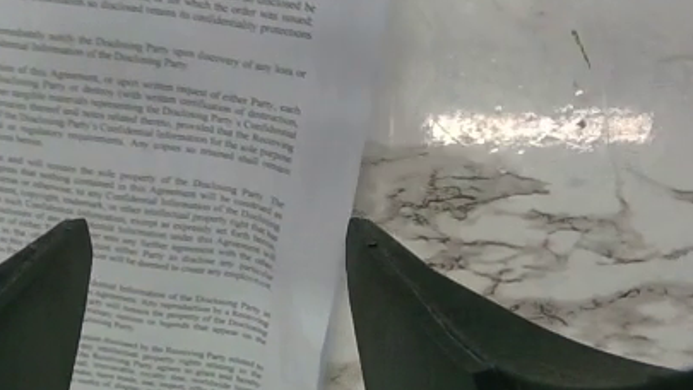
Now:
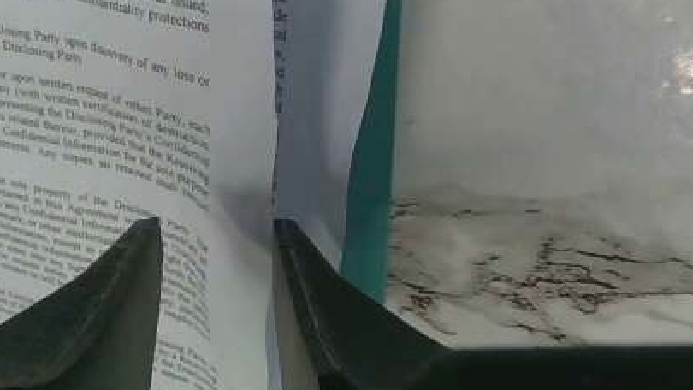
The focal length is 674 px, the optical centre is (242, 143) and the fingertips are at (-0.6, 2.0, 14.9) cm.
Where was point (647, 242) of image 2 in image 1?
[491, 164]
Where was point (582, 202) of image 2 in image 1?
[452, 144]
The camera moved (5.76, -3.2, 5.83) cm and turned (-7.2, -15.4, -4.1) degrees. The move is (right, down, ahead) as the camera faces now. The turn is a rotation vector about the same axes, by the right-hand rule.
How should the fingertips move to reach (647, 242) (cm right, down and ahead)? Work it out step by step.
Same point in image 1: (491, 164)
Lens distortion: small
With the camera's turn undone = (491, 164) rotated by (7.2, 15.4, 4.1) degrees = (728, 103)
Parallax in y = 103 - 242 = -139 px
Pixels from centre = 103 - 143 = -40 px
Depth = (focal length · move down - pixels from centre · move ahead) / parallax = (674 · (-3.2) - (-40) · 5.83) / (-139) = (-2156.8 - (-233.2)) / (-139) = -1923.6 / (-139) = 13.8 cm
Right of the camera ≈ 8.4 cm
Down from the camera ≈ 2.1 cm
From the fingertips = (right, down, depth) - fingertips = (8.4, 2.1, 13.8) - (-0.6, 2.0, 14.9) = (9.0, 0.1, -1.1) cm
Would the fingertips close on that exact spot? no
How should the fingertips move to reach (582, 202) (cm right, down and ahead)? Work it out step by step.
Same point in image 1: (452, 144)
Lens distortion: small
With the camera's turn undone = (452, 144) rotated by (7.2, 15.4, 4.1) degrees = (680, 77)
Parallax in y = 77 - 202 = -125 px
Pixels from centre = 77 - 143 = -66 px
Depth = (focal length · move down - pixels from centre · move ahead) / parallax = (674 · (-3.2) - (-66) · 5.83) / (-125) = (-2156.8 - (-384.78)) / (-125) = -1772.02 / (-125) = 14.2 cm
Right of the camera = (x - centre x) · depth / focal length = (582 - 242) · 14.2 / 674 = 7.2 cm
Down from the camera = (y - centre y) · depth / focal length = (202 - 143) · 14.2 / 674 = 1.2 cm
From the fingertips = (right, down, depth) - fingertips = (7.2, 1.2, 14.2) - (-0.6, 2.0, 14.9) = (7.8, -0.8, -0.7) cm
Would the fingertips close on that exact spot? no
